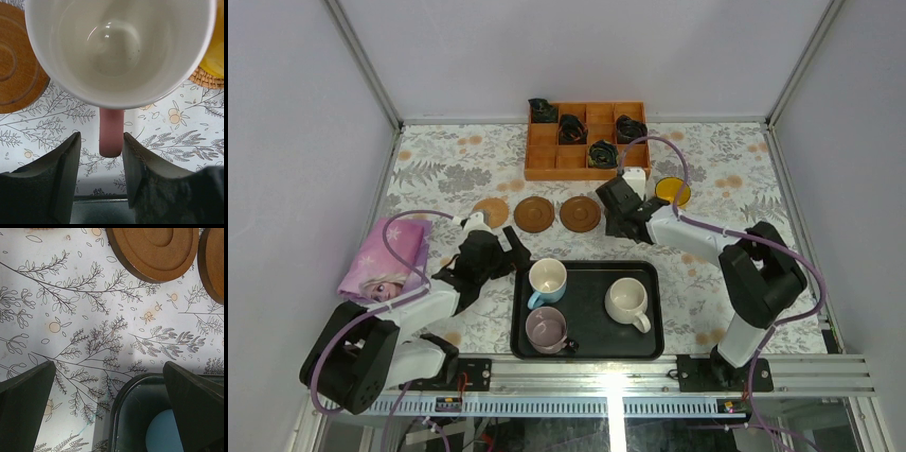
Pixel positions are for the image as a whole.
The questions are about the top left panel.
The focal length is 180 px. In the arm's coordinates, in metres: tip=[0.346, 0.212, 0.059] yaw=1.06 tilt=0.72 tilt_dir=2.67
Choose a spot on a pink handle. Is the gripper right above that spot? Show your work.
Pink handle: pixel (112, 133)
Going straight down, the gripper lands at: (101, 136)
Offset right in the image ≈ 0.009 m
Offset up in the image ≈ 0.013 m
Image right, in the arm's axes = (cos(yaw), sin(yaw)) = (cos(1.06), sin(1.06)) = (0.489, 0.872)
Image up, in the arm's axes = (-sin(yaw), cos(yaw)) = (-0.872, 0.489)
Move = offset right × image right + offset up × image up = 0.009 × (0.489, 0.872) + 0.013 × (-0.872, 0.489) = (-0.007, 0.014) m
Goal = tip + move = (0.346, 0.212) + (-0.007, 0.014) = (0.339, 0.226) m
Length of the move = √((-0.007)² + 0.014²) = 0.016 m
Lined up (within 0.02 m)? 0.016 < 0.02, so yes
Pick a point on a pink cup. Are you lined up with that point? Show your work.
Pink cup: pixel (119, 46)
Going straight down, the gripper lands at: (101, 136)
Offset right in the image ≈ 0.015 m
Offset up in the image ≈ 0.075 m
Image right, in the arm's axes = (cos(yaw), sin(yaw)) = (cos(1.06), sin(1.06)) = (0.489, 0.872)
Image up, in the arm's axes = (-sin(yaw), cos(yaw)) = (-0.872, 0.489)
Move = offset right × image right + offset up × image up = 0.015 × (0.489, 0.872) + 0.075 × (-0.872, 0.489) = (-0.058, 0.050) m
Goal = tip + move = (0.346, 0.212) + (-0.058, 0.050) = (0.288, 0.262) m
Length of the move = √((-0.058)² + 0.050²) = 0.077 m
Lined up (within 0.02 m)? 0.077 ≥ 0.02, so no
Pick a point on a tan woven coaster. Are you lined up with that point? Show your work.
Tan woven coaster: pixel (205, 78)
Going straight down, the gripper lands at: (101, 136)
Offset right in the image ≈ 0.105 m
Offset up in the image ≈ 0.048 m
Image right, in the arm's axes = (cos(yaw), sin(yaw)) = (cos(1.06), sin(1.06)) = (0.489, 0.872)
Image up, in the arm's axes = (-sin(yaw), cos(yaw)) = (-0.872, 0.489)
Move = offset right × image right + offset up × image up = 0.105 × (0.489, 0.872) + 0.048 × (-0.872, 0.489) = (0.009, 0.115) m
Goal = tip + move = (0.346, 0.212) + (0.009, 0.115) = (0.355, 0.327) m
Length of the move = √(0.009² + 0.115²) = 0.115 m
Lined up (within 0.02 m)? 0.115 ≥ 0.02, so no
